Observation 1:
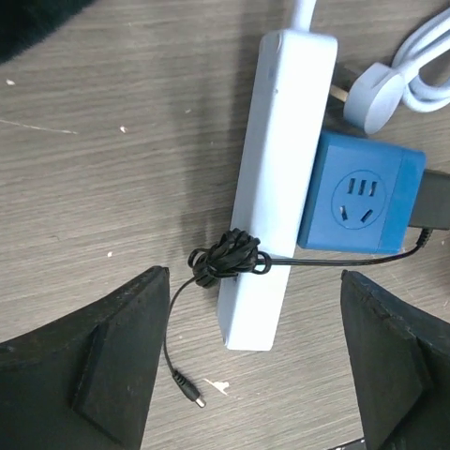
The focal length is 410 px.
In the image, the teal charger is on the right.
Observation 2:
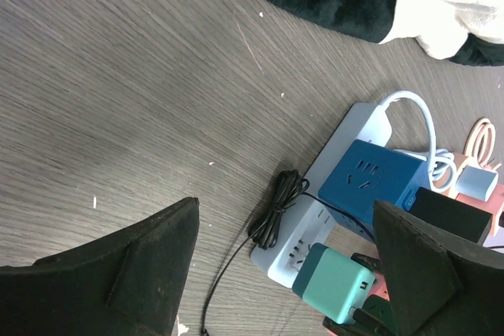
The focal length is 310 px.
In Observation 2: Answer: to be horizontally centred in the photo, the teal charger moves left.
